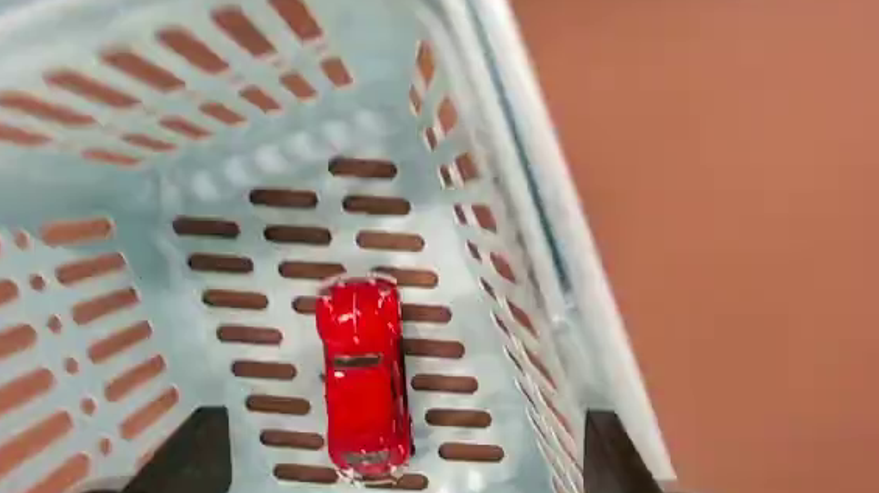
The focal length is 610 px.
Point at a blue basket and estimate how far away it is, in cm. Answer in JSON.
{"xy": [241, 89], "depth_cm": 26.8}
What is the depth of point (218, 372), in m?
0.345
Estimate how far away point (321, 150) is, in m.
0.338
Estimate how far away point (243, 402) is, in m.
0.346
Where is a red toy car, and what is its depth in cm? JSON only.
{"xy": [358, 324], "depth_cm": 30.8}
